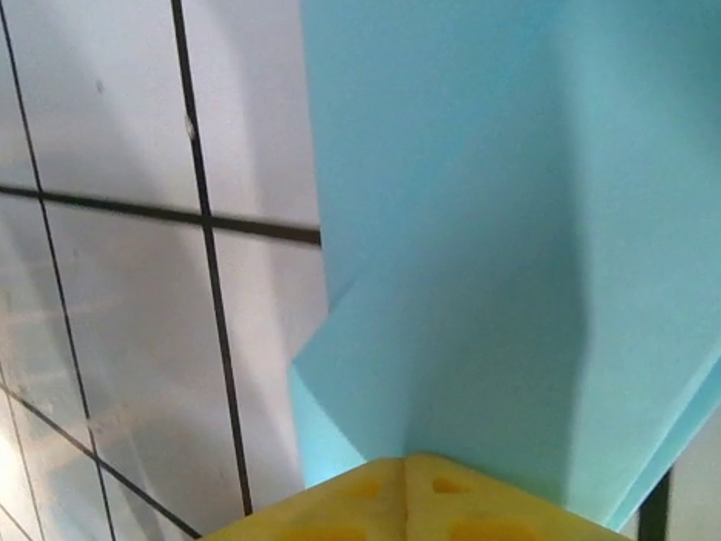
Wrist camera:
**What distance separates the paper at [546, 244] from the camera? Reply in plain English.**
About 2.7 inches.

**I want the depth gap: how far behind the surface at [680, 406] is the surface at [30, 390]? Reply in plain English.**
My estimate is 8.2 inches.

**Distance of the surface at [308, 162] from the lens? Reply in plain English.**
Somewhere near 4.3 inches.

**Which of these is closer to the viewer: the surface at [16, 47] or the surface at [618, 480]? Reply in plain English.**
The surface at [618, 480], it seems.

